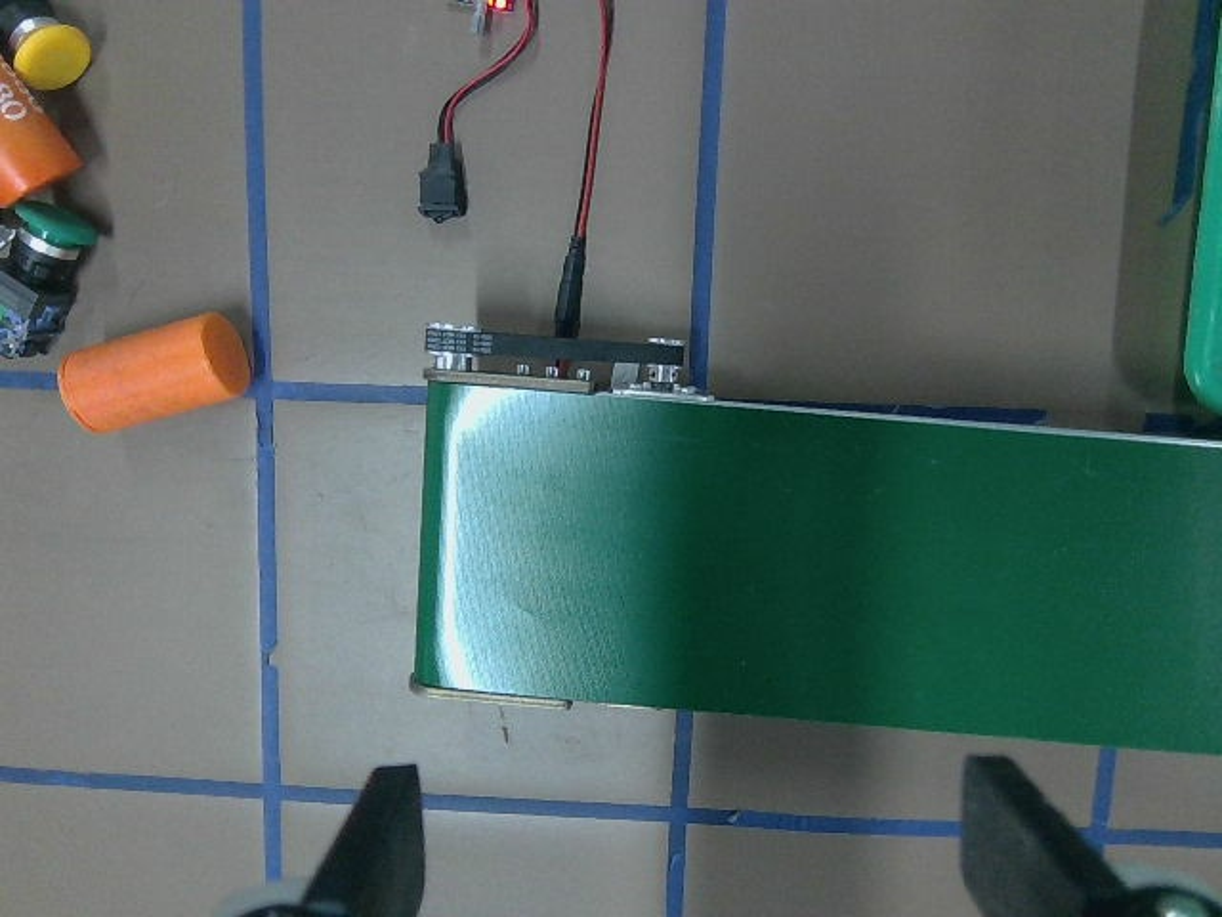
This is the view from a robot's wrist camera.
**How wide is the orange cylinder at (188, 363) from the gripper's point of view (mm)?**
About 43mm.

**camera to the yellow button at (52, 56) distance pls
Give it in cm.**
About 44.4cm.

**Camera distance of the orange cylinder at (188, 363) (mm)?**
About 446mm.

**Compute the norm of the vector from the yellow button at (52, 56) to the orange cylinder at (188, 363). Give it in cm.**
About 17.0cm.

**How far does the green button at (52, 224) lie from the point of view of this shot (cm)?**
About 45.2cm.

